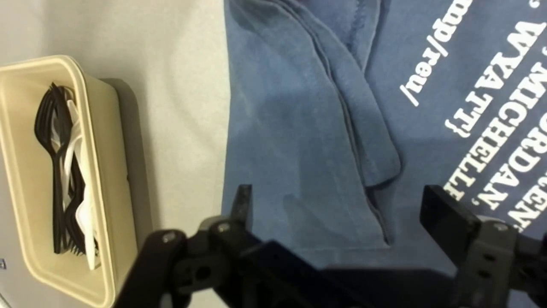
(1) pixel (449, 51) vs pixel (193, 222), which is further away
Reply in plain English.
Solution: Pixel (193, 222), it's more distant.
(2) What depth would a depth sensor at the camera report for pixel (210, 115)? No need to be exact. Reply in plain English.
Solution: Roughly 10 in from the viewpoint.
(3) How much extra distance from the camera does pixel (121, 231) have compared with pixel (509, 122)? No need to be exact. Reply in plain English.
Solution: Close to 6 in.
